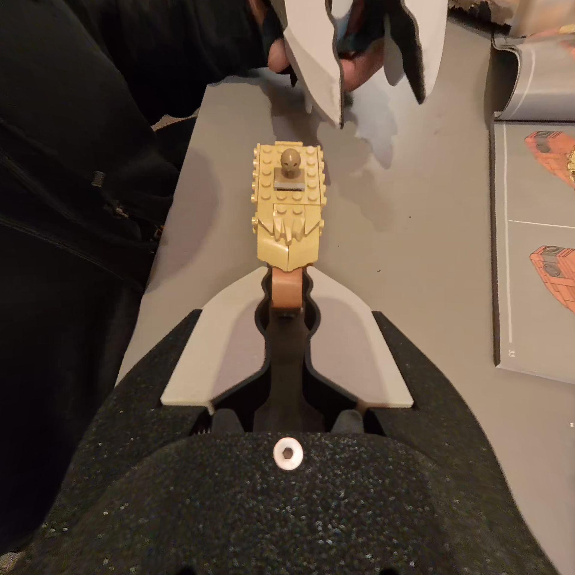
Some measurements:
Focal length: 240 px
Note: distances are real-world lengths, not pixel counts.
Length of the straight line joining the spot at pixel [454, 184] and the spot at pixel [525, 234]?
Around 57 millimetres
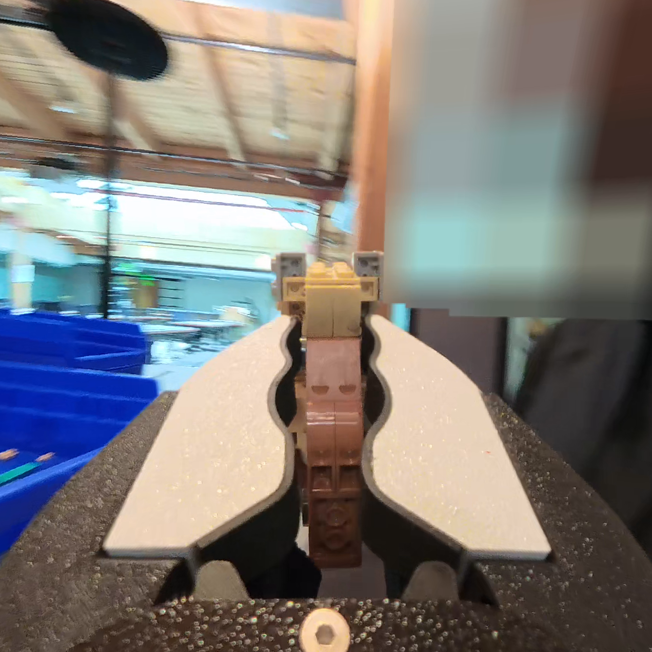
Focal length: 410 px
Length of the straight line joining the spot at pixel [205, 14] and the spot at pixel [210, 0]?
Around 1708 millimetres
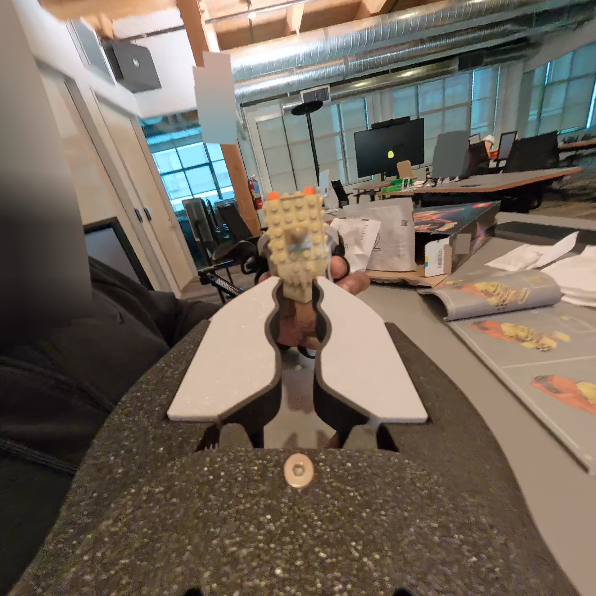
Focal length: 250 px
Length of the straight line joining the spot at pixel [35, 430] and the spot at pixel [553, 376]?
Around 382 millimetres
